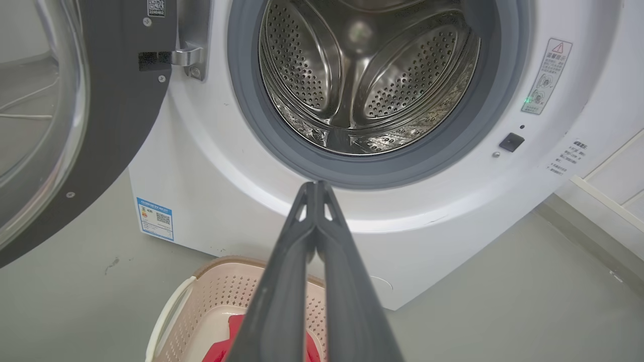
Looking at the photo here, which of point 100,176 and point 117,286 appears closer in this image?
point 100,176

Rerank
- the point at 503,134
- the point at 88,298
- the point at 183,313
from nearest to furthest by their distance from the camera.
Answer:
the point at 503,134 < the point at 183,313 < the point at 88,298

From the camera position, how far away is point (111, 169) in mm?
274

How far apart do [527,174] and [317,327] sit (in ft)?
1.409

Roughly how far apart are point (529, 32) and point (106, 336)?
0.727m

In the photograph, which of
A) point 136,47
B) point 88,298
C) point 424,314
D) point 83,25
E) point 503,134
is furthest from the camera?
point 424,314

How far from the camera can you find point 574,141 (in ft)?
0.934

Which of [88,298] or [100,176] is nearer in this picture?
[100,176]

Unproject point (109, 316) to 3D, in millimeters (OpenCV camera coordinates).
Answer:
(-368, 249, 418)

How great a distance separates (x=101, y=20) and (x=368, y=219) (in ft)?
1.345

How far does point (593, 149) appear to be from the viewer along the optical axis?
0.287 metres

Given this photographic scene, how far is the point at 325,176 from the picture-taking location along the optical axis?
390mm

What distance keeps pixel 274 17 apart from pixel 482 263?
102.3 centimetres

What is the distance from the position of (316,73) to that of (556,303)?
1.126 meters

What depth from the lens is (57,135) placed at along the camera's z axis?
17.2 cm

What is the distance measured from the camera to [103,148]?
0.250m

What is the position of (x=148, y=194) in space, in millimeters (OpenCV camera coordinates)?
(-308, 35, 442)

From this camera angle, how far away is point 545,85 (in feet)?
0.889

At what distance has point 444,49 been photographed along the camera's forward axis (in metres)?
0.620

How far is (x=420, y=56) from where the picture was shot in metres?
0.633

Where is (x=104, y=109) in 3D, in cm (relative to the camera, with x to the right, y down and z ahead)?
(-20.5, -6.3, 22.9)

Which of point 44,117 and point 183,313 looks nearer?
point 44,117

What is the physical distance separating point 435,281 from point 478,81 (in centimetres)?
38.5
